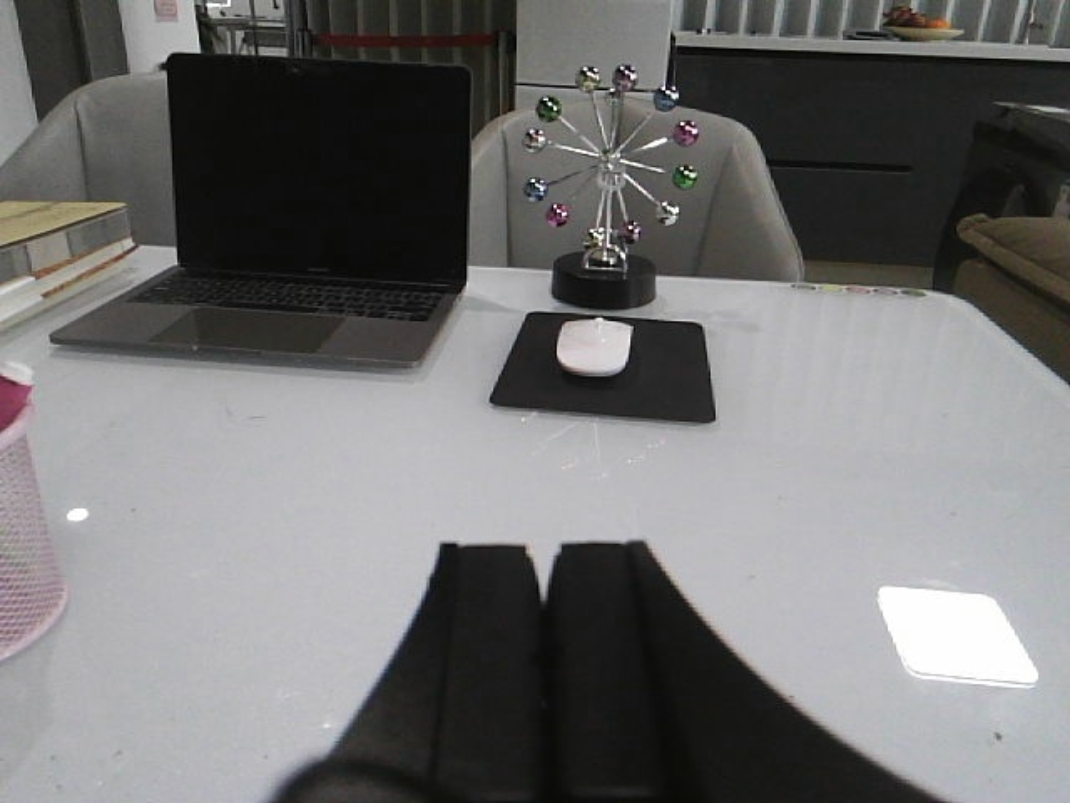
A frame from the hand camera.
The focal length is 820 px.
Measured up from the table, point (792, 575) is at 0.0 cm.
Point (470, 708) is 19.6 cm above the table.
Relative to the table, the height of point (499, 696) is 19.6 cm.
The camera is 26.1 cm above the table.
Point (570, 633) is 19.4 cm above the table.
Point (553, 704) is 19.4 cm above the table.
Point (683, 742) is 19.9 cm above the table.
